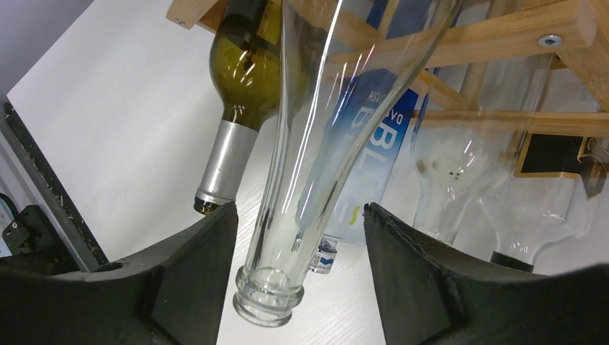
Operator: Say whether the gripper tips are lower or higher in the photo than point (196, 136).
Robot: lower
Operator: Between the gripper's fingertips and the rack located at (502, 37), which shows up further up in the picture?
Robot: the rack located at (502, 37)
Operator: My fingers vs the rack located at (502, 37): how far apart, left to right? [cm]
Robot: 8.4 centimetres to the right
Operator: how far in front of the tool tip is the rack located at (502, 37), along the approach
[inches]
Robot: 1.7 inches
